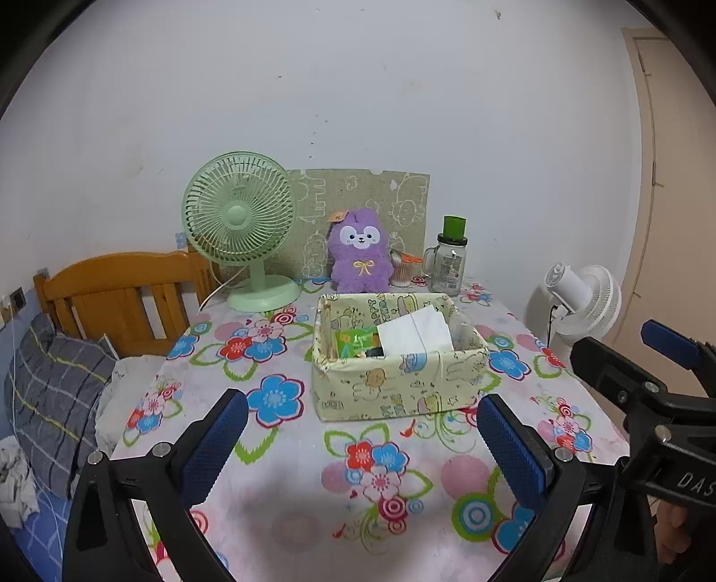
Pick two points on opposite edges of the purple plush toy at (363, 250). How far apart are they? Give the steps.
True span: about 12.7 cm
Opposite edges: (332, 254), (387, 248)
Apparent span = sqrt((387 - 332)^2 + (254 - 248)^2) = 55 px
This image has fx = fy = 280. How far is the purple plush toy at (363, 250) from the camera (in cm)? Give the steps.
Distance from the camera = focal length * true span / apparent span = 280 * 12.7 / 55 = 64.7 cm
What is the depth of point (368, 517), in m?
0.21
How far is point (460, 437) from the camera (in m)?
0.29
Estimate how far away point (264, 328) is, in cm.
49.3
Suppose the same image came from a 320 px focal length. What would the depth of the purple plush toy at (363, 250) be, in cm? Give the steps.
Distance from the camera = focal length * true span / apparent span = 320 * 12.7 / 55 = 73.9 cm
